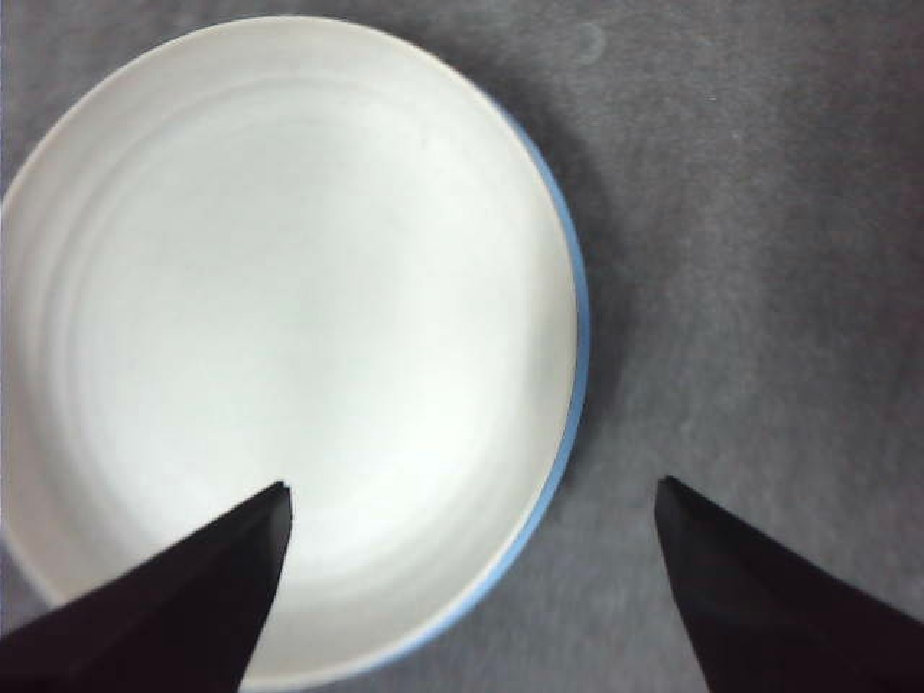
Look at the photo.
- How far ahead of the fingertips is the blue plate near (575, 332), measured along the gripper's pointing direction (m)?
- 0.070 meters
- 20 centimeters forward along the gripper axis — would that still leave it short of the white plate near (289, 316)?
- no
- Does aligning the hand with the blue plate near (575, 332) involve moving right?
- yes
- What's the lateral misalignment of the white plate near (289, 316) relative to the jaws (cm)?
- left: 6.7 centimeters
